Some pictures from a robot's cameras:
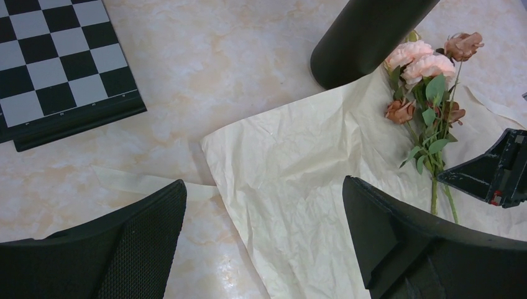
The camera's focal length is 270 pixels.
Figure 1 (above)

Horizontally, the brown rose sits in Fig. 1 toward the right.
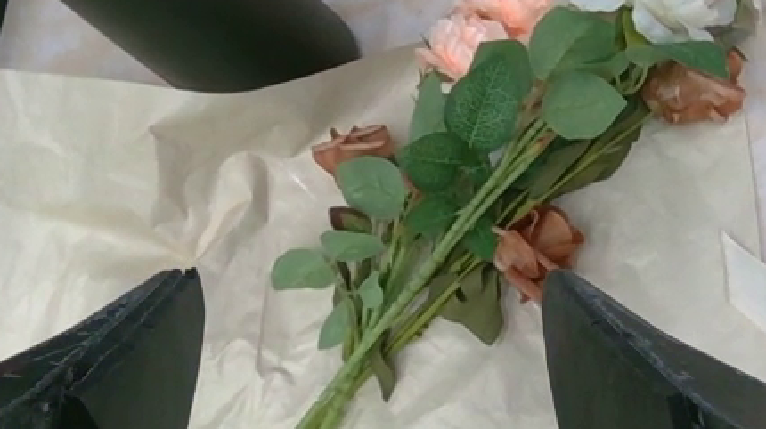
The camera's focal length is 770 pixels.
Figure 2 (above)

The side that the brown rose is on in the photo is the right.
